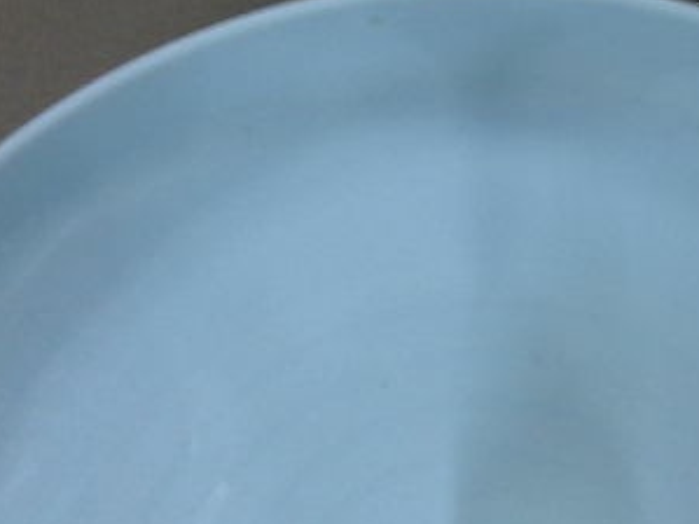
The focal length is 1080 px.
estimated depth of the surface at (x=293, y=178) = 14.4 cm
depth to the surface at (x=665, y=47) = 12.4 cm
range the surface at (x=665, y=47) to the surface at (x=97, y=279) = 7.9 cm
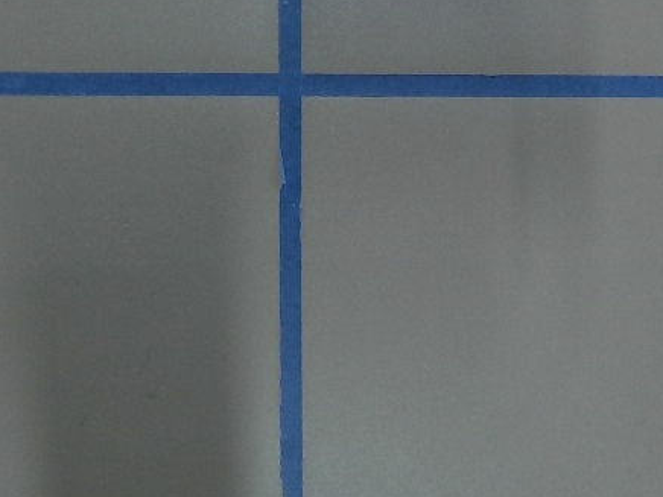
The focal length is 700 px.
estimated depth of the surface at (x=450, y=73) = 32.7 cm
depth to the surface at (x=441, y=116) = 32.7 cm
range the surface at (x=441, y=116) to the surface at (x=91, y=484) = 23.7 cm
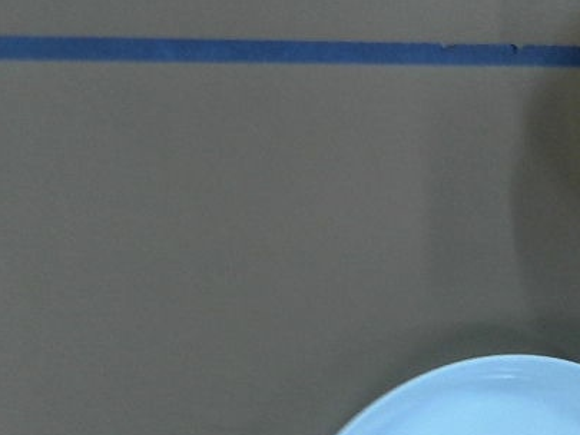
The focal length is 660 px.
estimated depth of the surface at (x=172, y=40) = 27.0 cm
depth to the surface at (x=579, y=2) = 28.1 cm
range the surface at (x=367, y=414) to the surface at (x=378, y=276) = 5.6 cm
